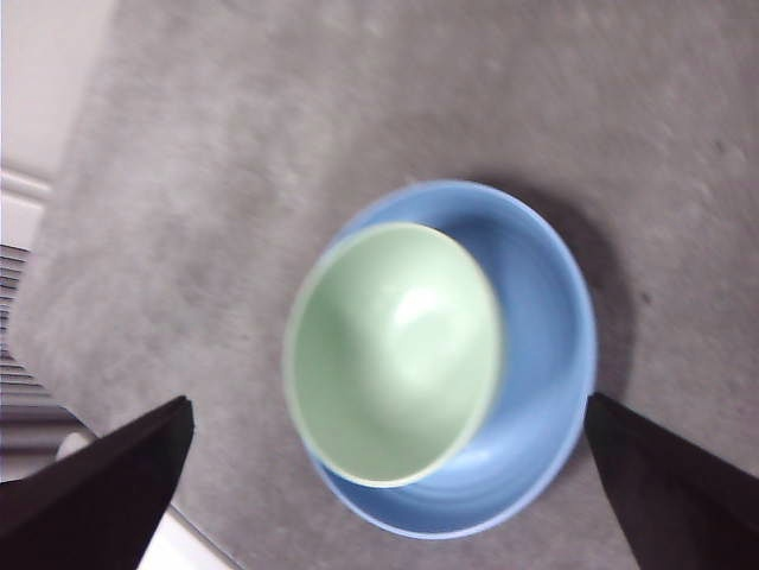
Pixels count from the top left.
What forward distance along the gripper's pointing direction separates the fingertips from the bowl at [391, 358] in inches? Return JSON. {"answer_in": 7.8}
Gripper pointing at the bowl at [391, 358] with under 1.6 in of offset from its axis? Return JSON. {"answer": false}
